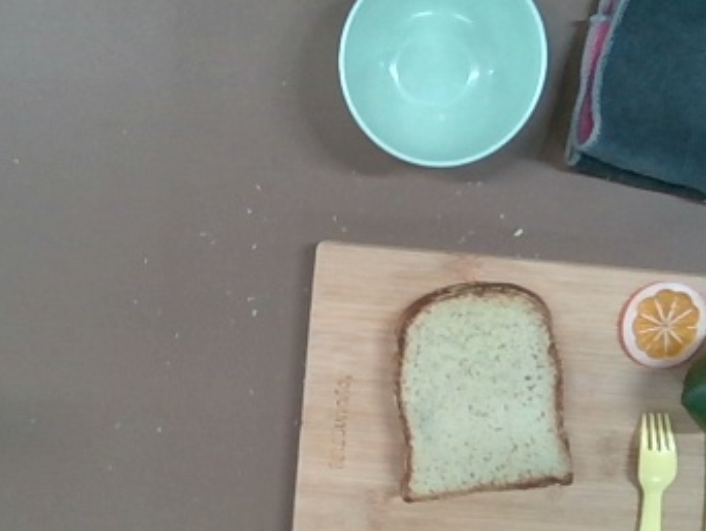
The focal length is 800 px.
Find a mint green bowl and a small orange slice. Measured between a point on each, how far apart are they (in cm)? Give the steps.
Mint green bowl: at (442, 46), depth: about 49.4 cm
Small orange slice: at (661, 325), depth: about 52.3 cm
Gap across the image: about 22.8 cm
Depth gap = 52.3 - 49.4 = 2.9 cm
Distance = sqrt(gap across the image^2 + depth gap^2) = sqrt(22.8^2 + 2.9^2) = 23.0 cm
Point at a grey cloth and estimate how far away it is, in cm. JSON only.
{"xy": [684, 32], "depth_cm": 48.9}
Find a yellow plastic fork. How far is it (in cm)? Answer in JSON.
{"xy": [657, 455], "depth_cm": 53.5}
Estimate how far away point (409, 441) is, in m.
0.547
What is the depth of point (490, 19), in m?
0.475
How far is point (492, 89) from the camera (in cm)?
48.9
